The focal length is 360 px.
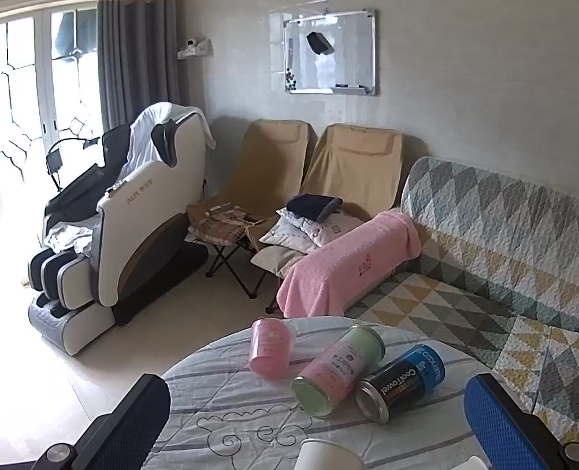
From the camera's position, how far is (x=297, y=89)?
185.4 cm

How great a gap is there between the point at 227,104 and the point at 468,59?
62.89 inches

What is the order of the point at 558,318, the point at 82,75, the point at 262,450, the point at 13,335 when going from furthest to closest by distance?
the point at 82,75, the point at 13,335, the point at 558,318, the point at 262,450

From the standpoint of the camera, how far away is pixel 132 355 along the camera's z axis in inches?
58.87

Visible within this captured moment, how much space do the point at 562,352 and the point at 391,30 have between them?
4.789ft

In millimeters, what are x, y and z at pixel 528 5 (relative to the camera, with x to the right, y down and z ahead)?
(877, -924, 920)

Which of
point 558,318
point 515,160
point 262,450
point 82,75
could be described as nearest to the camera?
point 262,450

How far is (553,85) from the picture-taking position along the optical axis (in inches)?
38.40

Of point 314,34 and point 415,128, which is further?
point 314,34

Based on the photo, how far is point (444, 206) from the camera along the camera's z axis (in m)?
1.28

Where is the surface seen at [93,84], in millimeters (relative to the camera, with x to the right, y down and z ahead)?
(-1476, -1162, 2215)

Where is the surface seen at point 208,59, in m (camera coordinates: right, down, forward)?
(-0.592, -1.265, 2.294)

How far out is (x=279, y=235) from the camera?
1.58 meters

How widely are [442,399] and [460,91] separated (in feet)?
4.22

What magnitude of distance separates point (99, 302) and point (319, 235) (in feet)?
3.55

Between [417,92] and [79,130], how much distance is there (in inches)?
89.81

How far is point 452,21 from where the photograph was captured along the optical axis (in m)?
1.17

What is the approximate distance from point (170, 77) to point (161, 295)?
165.1 centimetres

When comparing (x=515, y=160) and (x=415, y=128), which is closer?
(x=515, y=160)

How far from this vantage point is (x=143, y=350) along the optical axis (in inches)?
60.00

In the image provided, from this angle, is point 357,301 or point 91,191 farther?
point 91,191

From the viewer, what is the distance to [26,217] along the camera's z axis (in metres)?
2.05

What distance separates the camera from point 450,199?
4.157 feet
